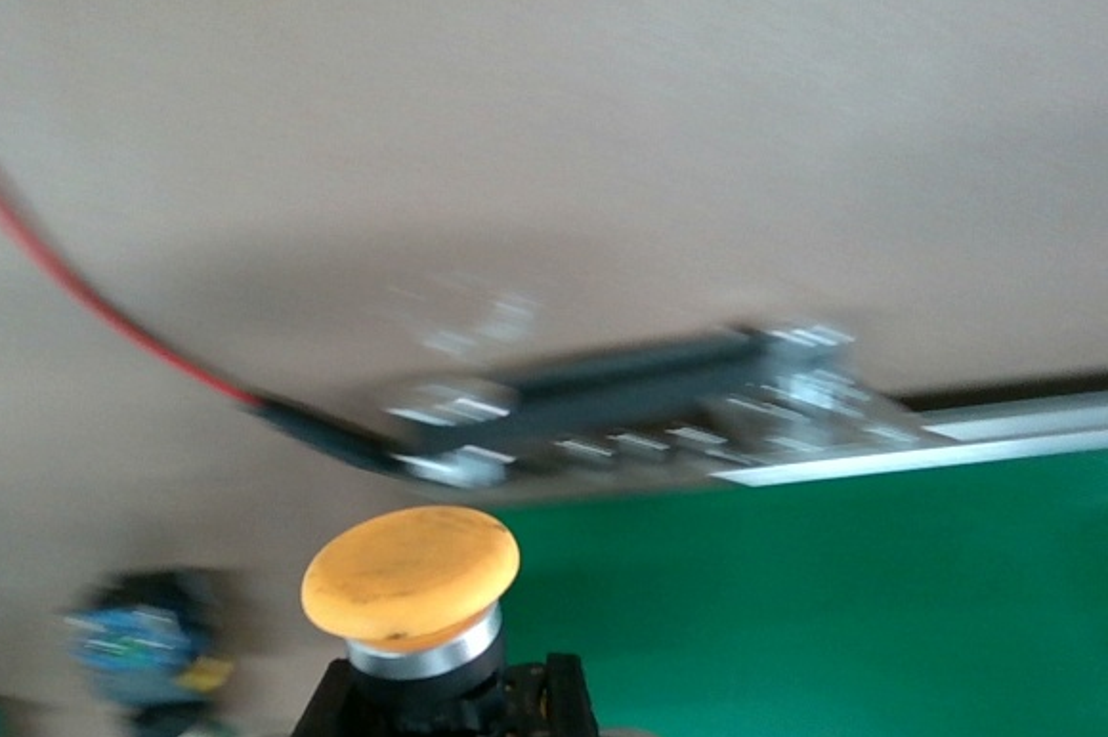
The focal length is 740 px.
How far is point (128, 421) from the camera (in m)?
0.259
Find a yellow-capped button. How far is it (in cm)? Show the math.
Location: (409, 577)
Edges: (304, 578), (512, 578)
Apparent size = 512 - 304 = 208 px
Physical size ≈ 3.6 cm
Distance = focal length * physical size / apparent size = 740 * 3.6 / 208 = 12.8 cm
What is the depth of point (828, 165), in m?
0.223
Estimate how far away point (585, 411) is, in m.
0.191
